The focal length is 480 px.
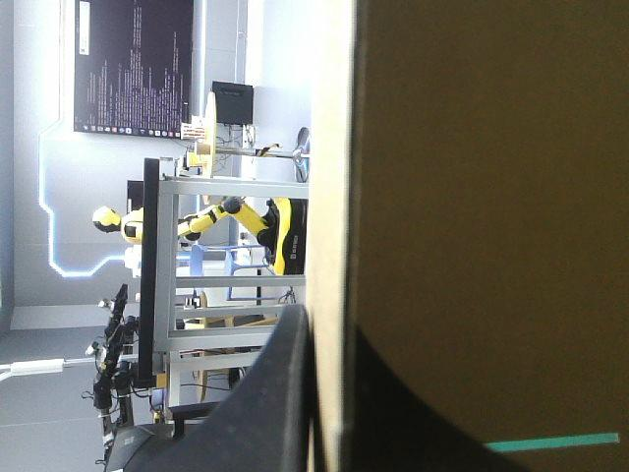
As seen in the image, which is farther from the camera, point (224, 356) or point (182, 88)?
point (182, 88)

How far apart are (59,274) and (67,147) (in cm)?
117.9

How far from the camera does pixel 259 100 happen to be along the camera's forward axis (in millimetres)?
4811

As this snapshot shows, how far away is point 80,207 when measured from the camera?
14.902 feet

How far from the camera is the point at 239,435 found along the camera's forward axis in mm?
67

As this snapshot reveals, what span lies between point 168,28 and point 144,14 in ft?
0.747

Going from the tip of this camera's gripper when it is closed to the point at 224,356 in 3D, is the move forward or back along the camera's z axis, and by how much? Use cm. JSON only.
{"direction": "forward", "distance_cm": 125.9}

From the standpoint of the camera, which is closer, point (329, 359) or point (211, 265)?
point (329, 359)

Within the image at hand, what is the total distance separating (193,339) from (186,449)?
134.3 cm

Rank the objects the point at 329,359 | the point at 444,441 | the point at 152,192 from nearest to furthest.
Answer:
the point at 444,441 < the point at 329,359 < the point at 152,192

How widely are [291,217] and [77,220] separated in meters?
2.850

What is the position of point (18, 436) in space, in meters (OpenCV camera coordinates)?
(-1.895, 1.456, 3.178)

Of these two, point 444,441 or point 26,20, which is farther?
point 26,20

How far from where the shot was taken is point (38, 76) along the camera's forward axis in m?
4.322

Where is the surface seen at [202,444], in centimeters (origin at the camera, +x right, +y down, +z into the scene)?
(-1.4, 3.1, 6.4)

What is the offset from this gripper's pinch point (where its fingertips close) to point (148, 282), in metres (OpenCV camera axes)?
(-0.422, 0.153, 1.148)

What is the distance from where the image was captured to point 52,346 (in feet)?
13.996

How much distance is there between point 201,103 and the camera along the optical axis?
186.46 inches

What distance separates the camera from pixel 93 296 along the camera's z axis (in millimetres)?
4672

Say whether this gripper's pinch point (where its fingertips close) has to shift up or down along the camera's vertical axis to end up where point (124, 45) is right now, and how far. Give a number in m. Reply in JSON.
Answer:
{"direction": "up", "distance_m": 1.548}

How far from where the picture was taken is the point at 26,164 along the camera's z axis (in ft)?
14.351

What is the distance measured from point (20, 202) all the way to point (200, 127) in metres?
1.841

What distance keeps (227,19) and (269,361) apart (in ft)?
16.692

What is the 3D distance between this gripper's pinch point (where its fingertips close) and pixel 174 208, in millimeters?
1239

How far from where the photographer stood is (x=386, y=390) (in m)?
0.078

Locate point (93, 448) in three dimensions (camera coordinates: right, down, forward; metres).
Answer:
(-1.392, 1.525, 3.156)

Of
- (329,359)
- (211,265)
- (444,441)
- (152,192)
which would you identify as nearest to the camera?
(444,441)
